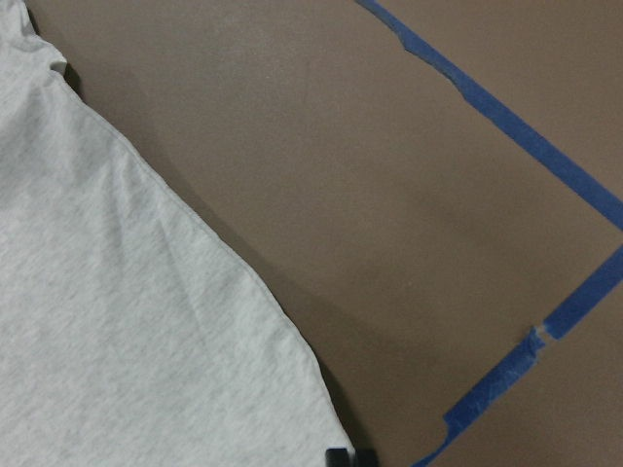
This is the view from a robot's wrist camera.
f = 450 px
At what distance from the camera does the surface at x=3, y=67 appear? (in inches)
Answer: 11.1
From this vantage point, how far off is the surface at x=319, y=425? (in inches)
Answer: 8.0
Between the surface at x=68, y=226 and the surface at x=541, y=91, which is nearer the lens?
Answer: surface at x=541, y=91
